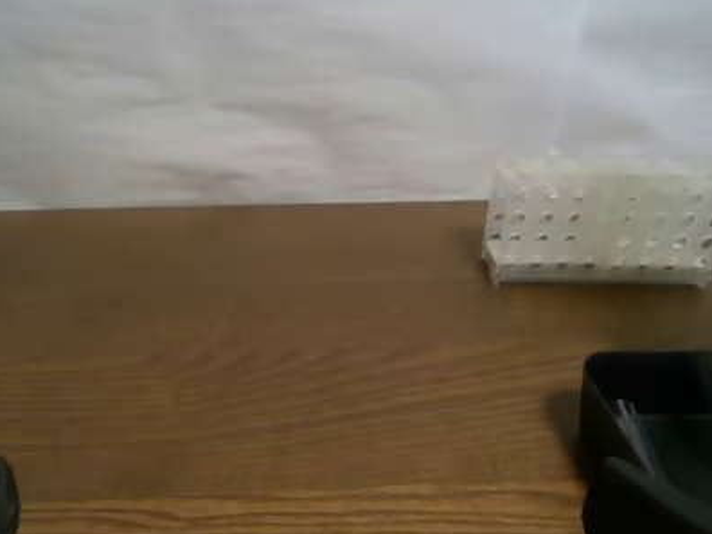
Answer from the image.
Forward distance along the gripper's axis, fingertips to the rack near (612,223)?
1: 367mm
2: 236mm
-> 1
The rack - right of the hand or not?
1: Yes
2: No
-> 1
